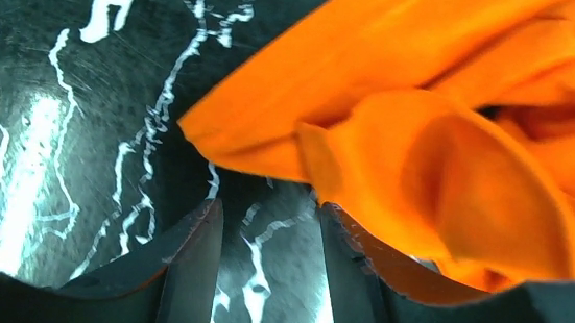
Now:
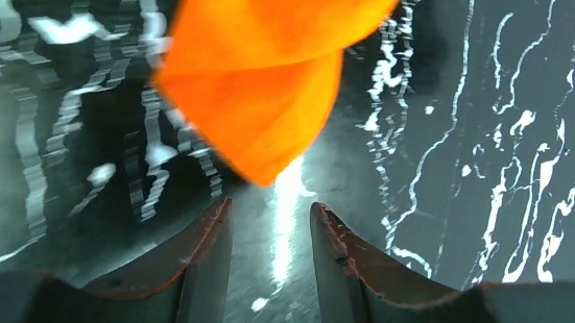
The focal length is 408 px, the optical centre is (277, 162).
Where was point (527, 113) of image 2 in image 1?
out of view
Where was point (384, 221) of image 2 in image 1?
hidden
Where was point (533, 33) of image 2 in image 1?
out of view
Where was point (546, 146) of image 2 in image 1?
out of view
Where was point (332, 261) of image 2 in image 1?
on the gripper
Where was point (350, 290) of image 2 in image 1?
on the gripper
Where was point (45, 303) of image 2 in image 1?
on the gripper
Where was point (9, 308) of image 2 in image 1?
on the gripper
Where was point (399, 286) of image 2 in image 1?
on the gripper
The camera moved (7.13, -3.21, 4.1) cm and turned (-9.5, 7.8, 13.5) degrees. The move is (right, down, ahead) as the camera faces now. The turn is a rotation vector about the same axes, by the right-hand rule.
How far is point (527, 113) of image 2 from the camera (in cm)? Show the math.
Same point in image 1: out of view, so can't triangulate
Estimated depth ≈ 24.3 cm
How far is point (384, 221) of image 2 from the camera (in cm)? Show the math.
Same point in image 1: hidden, so can't triangulate
Estimated depth ≈ 20.7 cm
